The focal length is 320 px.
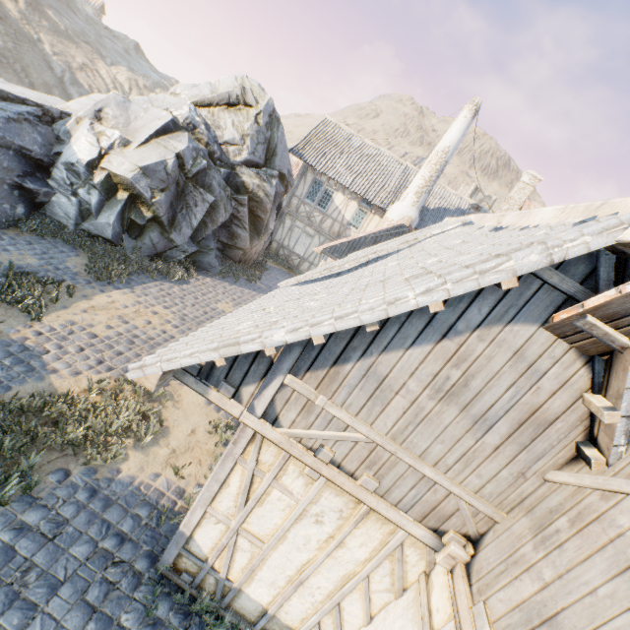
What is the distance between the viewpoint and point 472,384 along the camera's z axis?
2469 millimetres

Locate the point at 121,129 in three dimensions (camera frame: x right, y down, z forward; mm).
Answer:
(-6745, -6470, 10984)

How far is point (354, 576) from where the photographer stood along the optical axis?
349 cm

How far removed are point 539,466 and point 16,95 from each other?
1449cm

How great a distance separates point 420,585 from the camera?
3.20 meters

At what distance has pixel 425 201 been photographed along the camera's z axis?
1677cm

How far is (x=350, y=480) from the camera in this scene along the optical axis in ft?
9.56

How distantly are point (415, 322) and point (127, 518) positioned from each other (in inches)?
195

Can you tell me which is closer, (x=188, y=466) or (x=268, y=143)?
(x=188, y=466)

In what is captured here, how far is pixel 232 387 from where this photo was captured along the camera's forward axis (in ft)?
9.64

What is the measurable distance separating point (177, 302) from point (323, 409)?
27.8 feet

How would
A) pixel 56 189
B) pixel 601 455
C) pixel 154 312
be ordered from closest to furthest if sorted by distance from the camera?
pixel 601 455, pixel 154 312, pixel 56 189

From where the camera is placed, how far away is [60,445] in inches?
191

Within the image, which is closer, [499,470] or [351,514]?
[499,470]

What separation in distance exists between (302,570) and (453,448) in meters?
2.49

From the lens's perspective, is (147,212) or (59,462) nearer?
(59,462)

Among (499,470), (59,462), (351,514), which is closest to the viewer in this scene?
(499,470)

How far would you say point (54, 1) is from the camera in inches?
1934

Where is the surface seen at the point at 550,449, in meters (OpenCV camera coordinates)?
(1.84, 1.05, 2.46)

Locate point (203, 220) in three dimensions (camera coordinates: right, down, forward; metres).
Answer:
(-4.46, -3.79, 12.57)

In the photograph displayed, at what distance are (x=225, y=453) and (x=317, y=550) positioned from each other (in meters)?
1.52

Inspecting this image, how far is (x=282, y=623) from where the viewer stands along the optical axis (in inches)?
157

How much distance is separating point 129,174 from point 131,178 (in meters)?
0.13
